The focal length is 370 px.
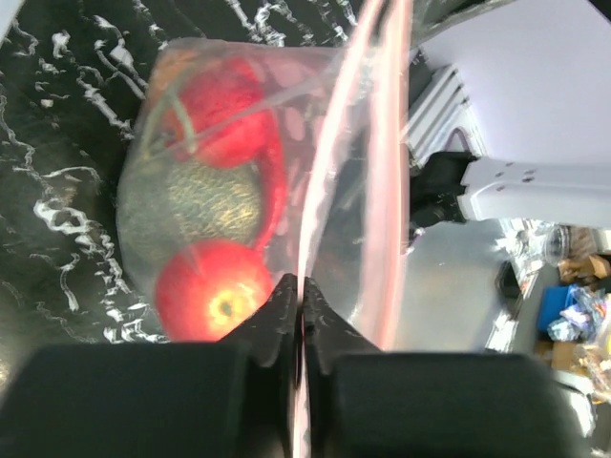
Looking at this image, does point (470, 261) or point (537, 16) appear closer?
point (537, 16)

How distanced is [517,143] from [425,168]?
0.383 meters

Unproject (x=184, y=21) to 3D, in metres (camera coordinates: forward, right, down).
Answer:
(0.380, -0.126, -0.218)

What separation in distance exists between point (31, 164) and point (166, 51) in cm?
16.3

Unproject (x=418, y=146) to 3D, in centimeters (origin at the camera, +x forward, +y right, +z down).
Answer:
(62.9, 18.9, -14.6)

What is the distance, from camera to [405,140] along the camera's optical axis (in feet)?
1.985

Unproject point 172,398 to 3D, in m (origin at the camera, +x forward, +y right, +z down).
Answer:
(0.035, -0.013, 0.016)

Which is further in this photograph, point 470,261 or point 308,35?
point 470,261

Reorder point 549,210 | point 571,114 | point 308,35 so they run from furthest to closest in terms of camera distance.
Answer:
point 571,114 > point 308,35 > point 549,210

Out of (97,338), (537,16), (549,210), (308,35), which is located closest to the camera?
(97,338)

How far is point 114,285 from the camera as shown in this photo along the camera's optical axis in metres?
0.348

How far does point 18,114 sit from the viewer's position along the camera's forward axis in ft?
0.985

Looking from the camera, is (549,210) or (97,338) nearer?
(97,338)

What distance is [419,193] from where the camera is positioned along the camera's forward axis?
45.4 centimetres

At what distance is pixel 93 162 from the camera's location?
0.334 metres

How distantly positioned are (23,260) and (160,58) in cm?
22.2

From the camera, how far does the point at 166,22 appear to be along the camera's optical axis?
0.369 metres

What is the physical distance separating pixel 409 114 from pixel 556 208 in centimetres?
31.7

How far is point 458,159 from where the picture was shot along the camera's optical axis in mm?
446

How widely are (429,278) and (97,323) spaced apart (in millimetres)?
517

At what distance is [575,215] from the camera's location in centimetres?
35.9

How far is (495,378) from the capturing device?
0.036 m

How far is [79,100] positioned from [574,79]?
27.30 inches
